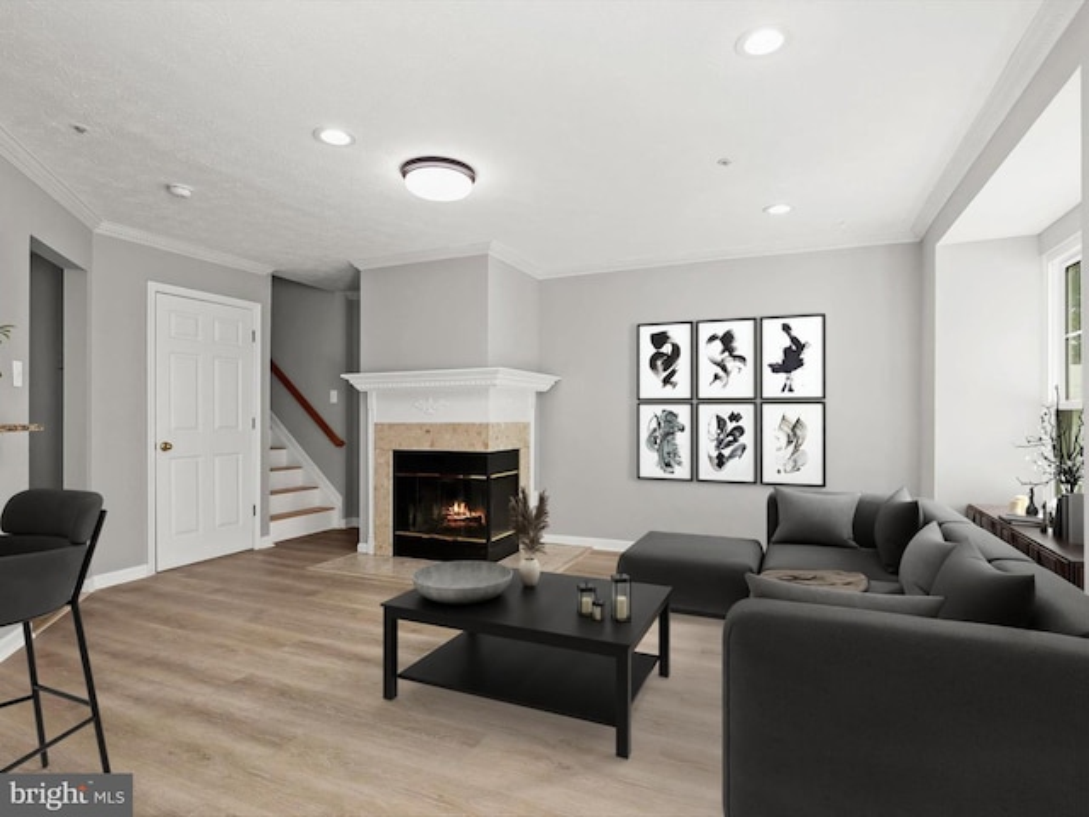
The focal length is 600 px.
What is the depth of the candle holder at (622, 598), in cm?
236.5
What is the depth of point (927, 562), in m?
2.488
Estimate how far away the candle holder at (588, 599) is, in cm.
243.8
